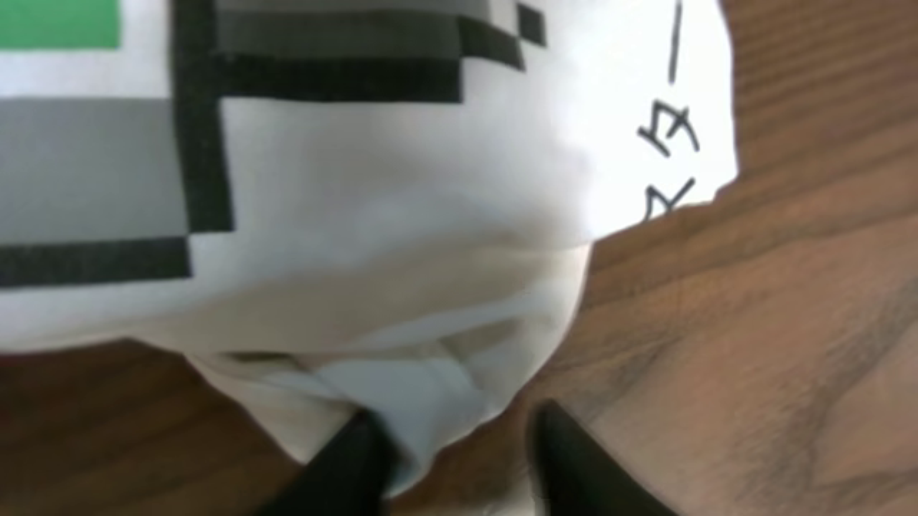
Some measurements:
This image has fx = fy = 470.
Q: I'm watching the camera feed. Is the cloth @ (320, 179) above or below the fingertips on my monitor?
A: above
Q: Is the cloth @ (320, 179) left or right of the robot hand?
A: left
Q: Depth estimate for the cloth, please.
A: 2.6 in
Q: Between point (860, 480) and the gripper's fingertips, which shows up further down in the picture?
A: point (860, 480)
